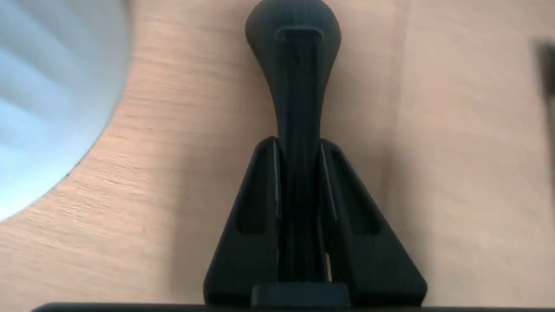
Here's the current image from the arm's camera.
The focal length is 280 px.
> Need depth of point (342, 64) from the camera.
15.6 centimeters
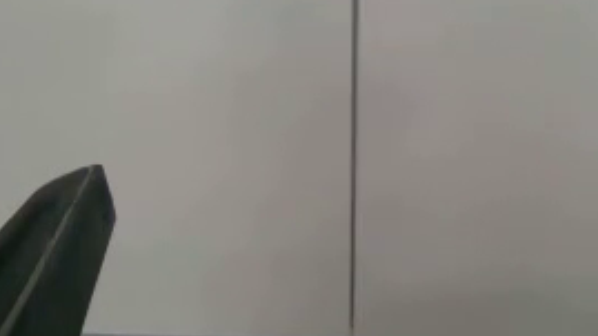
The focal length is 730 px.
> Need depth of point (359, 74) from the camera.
50.9 centimeters
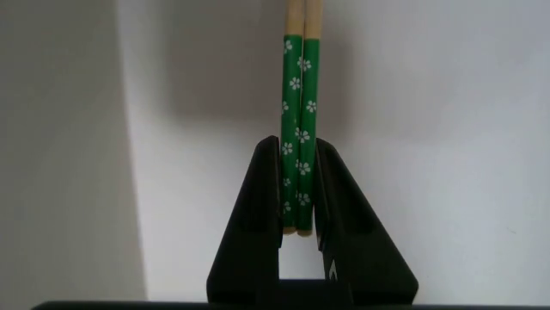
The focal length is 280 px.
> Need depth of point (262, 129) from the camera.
16.1 centimeters
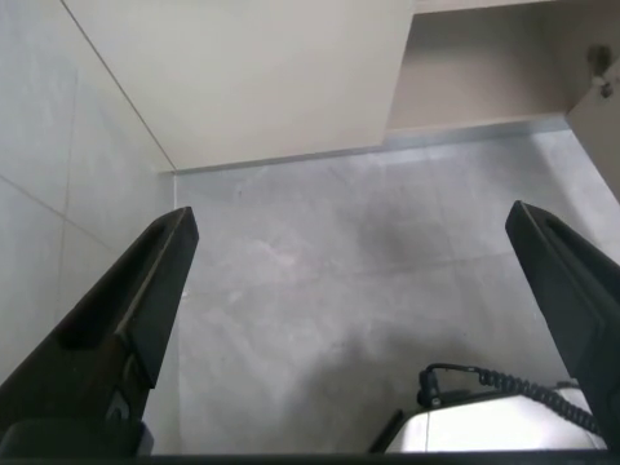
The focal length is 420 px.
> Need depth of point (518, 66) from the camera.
79.0 centimeters
